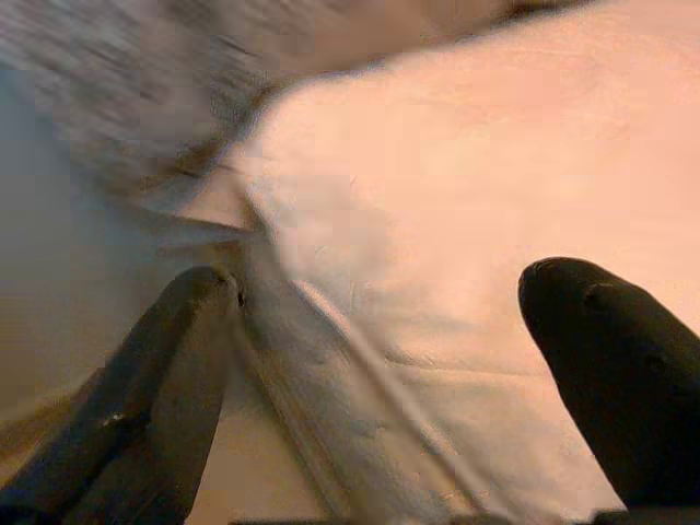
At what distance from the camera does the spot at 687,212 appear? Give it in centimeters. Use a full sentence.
The estimated depth of the spot at 687,212 from the camera is 26.4 centimeters.

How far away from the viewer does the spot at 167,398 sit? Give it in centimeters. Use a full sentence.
The depth of the spot at 167,398 is 6.5 centimeters.

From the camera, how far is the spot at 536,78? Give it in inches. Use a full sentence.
Relative to the camera, the spot at 536,78 sits at a depth of 14.4 inches.

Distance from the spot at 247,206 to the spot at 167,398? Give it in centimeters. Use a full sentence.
The spot at 167,398 and the spot at 247,206 sit about 33.4 centimeters from each other.

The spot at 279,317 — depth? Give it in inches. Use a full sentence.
The range from the camera to the spot at 279,317 is 17.1 inches.

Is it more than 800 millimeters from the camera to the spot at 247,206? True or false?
False

